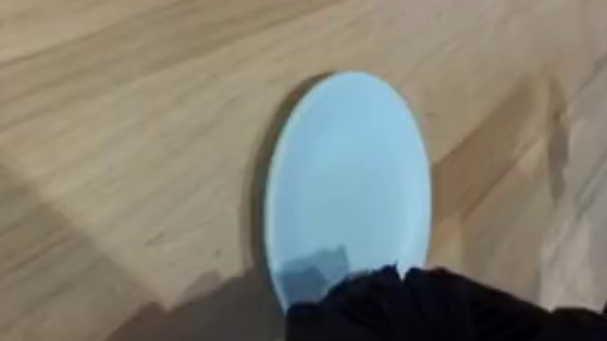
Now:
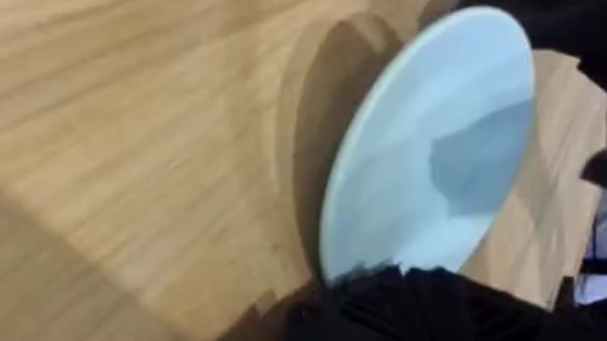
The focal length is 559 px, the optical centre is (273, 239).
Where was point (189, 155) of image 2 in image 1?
[122, 171]
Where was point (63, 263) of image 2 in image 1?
out of view
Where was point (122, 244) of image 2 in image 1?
[53, 245]
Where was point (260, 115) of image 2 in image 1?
[200, 135]
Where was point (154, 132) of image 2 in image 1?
[85, 152]
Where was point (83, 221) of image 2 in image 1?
[15, 225]
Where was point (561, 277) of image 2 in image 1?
out of view
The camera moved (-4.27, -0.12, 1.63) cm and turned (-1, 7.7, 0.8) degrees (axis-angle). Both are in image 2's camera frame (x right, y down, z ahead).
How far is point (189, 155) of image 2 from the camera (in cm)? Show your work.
In image 1: (122, 171)
Lens distortion: small
Without the rotation = (122, 171) rotated by (1, -7.7, -0.8) degrees = (36, 160)
Shift in x = 36 − 189 = -153 px
Pixels from centre = 36 − 273 = -237 px
Depth = (focal length × move right − pixels from centre × move ahead) ÷ shift = (559 × (-4.27) − (-237) × 1.63) ÷ (-153) = (-2386.93 − (-386.31)) ÷ (-153) = -2000.62 ÷ (-153) = 13.1 cm
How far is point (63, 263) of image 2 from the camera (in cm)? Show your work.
In image 1: out of view, so can't triangulate
Depth by eye ≈ 10.6 cm
